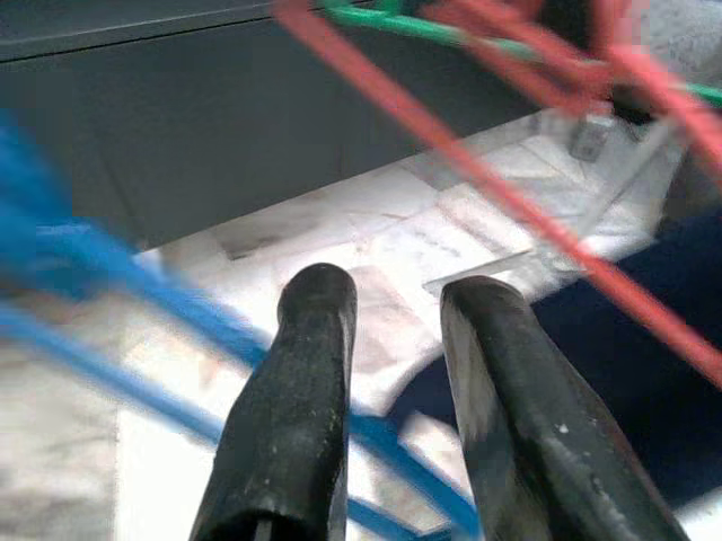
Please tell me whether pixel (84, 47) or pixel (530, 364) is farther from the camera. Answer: pixel (84, 47)
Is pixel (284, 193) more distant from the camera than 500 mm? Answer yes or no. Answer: yes
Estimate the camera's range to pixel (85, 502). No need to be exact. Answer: 714 mm
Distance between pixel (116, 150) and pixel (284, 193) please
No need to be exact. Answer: 298 mm
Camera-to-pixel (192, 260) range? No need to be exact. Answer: 1008 mm
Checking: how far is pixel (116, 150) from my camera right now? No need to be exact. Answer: 613 mm
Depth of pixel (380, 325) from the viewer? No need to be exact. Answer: 955 mm
